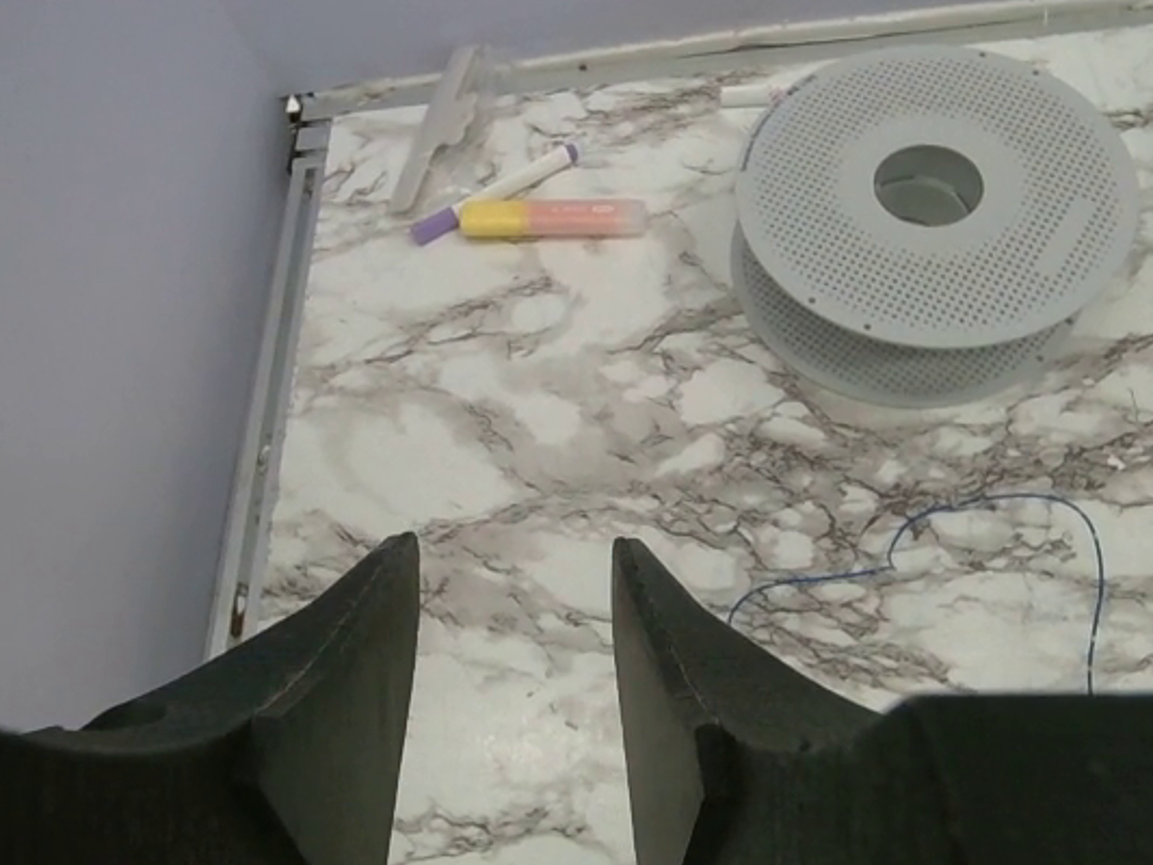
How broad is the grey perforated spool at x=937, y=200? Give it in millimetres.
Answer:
190 millimetres
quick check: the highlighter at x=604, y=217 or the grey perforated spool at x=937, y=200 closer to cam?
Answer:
the grey perforated spool
